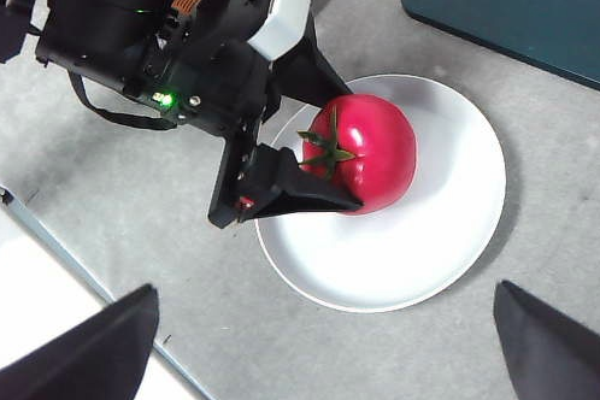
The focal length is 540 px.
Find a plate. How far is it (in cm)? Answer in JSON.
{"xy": [384, 260], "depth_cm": 37.8}
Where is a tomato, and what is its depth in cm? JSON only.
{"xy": [358, 140], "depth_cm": 33.0}
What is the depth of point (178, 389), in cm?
39.0
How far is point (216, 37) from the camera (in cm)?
26.3
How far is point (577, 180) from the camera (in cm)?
36.2
